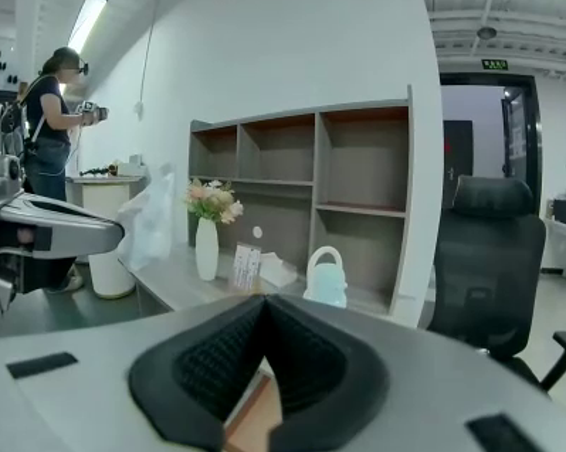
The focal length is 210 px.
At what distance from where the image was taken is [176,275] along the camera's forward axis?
689 mm

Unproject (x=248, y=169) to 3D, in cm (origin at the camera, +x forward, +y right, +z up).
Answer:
(78.6, -13.0, 21.6)

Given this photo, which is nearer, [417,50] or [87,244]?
[87,244]

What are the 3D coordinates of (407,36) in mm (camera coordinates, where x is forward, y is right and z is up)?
(460, 410, 572)

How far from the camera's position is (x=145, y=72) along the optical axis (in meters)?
1.30

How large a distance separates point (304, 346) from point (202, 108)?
120.5cm

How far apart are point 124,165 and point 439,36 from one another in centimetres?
338.7

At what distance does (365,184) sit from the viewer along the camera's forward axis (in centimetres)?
64.2

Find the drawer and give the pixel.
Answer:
(250, 422)

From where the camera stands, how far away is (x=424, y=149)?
53.2 centimetres

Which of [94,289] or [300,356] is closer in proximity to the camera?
[300,356]

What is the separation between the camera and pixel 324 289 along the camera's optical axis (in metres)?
0.38

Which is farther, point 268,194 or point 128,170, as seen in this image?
point 128,170

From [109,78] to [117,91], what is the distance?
0.57 metres

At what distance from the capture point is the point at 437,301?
2.373ft

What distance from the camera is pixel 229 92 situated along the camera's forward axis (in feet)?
2.83

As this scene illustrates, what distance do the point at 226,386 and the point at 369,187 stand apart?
0.66 metres

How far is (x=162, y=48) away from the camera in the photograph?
1.14m
